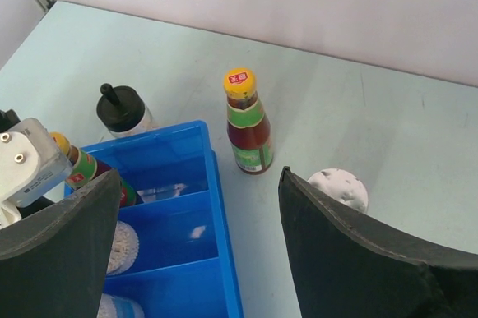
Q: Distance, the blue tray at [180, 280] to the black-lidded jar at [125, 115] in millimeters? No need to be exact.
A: 225 mm
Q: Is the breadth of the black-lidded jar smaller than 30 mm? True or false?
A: False
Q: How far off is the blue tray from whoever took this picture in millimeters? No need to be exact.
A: 451 mm
